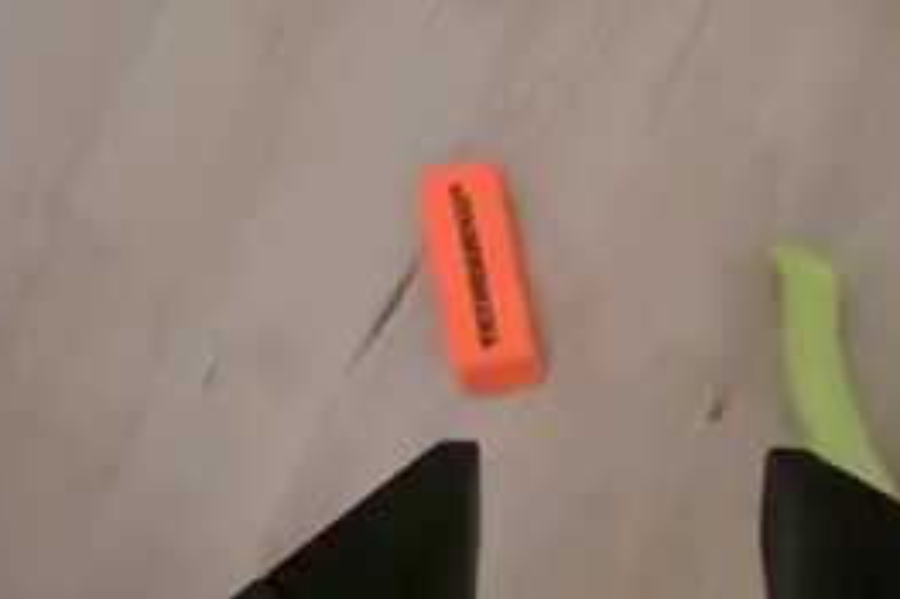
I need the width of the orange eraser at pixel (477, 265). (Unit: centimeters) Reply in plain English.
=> The estimated width of the orange eraser at pixel (477, 265) is 2.2 centimeters.
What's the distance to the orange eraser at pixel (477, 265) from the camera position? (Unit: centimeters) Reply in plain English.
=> Along the camera's viewing axis, the orange eraser at pixel (477, 265) is 28.2 centimeters out.
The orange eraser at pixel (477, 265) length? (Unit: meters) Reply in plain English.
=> End to end, the orange eraser at pixel (477, 265) spans about 0.059 meters.
